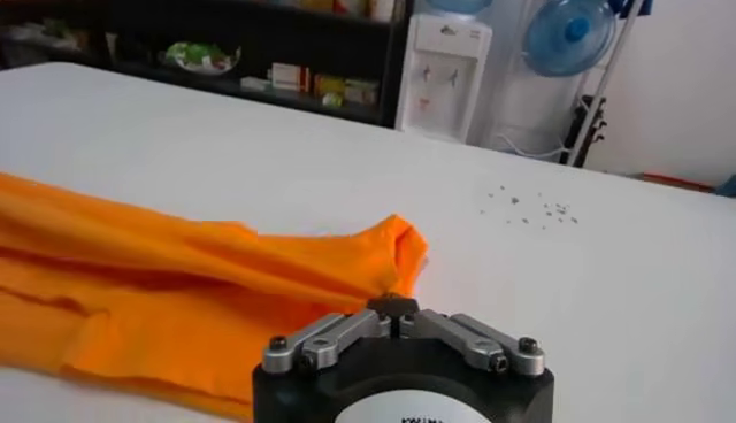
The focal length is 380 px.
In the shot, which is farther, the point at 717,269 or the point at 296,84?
the point at 296,84

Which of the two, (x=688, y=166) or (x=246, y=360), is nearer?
(x=246, y=360)

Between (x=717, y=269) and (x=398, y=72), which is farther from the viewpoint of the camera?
(x=398, y=72)

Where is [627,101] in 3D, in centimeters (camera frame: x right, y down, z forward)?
(114.3, -49.9, 167.4)

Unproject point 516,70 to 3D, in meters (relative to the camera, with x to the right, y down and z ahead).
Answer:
(0.650, -0.640, 1.684)

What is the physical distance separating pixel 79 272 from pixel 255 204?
15.9cm

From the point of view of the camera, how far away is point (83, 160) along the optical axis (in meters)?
0.43

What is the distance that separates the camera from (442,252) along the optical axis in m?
0.36

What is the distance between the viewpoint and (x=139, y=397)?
0.711 feet

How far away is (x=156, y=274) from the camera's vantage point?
29.6 centimetres

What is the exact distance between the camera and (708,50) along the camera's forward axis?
1.52m

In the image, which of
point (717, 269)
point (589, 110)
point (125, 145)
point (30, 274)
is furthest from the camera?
point (589, 110)

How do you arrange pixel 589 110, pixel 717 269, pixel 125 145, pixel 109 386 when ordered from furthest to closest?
pixel 589 110 > pixel 125 145 > pixel 717 269 > pixel 109 386

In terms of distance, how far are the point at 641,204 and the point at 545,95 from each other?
1422 mm

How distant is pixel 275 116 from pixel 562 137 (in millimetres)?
1623

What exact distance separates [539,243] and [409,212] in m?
0.14

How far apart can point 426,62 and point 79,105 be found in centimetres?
114.8

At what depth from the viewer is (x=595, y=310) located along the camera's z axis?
1.044ft

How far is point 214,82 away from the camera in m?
1.80

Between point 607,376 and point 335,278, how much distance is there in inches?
8.10

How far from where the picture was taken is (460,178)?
49.7 cm

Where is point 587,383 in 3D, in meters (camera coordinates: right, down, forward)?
(0.148, 0.117, 0.258)

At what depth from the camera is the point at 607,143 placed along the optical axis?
1788mm
